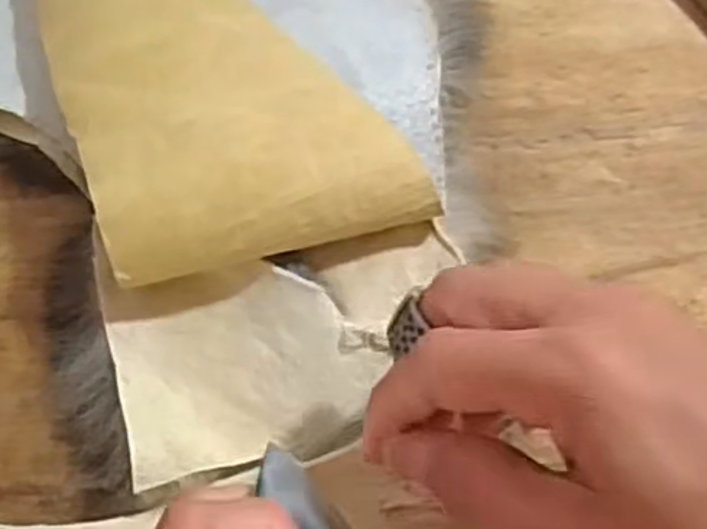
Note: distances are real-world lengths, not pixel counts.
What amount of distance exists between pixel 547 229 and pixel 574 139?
4.2 cm

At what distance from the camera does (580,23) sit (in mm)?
362

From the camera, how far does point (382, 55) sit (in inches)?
12.88

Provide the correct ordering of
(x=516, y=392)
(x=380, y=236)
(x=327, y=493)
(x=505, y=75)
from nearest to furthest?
(x=516, y=392), (x=327, y=493), (x=380, y=236), (x=505, y=75)

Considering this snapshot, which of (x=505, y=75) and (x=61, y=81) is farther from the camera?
(x=505, y=75)

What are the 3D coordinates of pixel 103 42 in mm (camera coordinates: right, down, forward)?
(-91, -81, 314)

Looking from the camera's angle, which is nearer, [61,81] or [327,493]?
[327,493]

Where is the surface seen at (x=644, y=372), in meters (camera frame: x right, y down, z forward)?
(0.063, 0.023, 0.201)

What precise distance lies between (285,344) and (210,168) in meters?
0.063

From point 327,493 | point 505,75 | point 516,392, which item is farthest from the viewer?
point 505,75

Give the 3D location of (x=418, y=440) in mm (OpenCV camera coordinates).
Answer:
(16, 44, 236)

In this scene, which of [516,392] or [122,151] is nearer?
[516,392]

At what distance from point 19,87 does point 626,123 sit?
0.235 metres

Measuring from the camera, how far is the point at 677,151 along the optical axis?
34.1cm

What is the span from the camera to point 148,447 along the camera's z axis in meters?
0.279

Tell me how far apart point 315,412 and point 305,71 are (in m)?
0.116

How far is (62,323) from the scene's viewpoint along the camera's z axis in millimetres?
306

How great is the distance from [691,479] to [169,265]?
0.540ft

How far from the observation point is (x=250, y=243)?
0.291 m

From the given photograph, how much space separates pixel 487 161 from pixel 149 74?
13.0 cm

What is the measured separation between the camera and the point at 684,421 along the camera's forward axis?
0.197 meters

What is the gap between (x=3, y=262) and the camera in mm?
325

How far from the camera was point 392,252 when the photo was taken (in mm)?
305
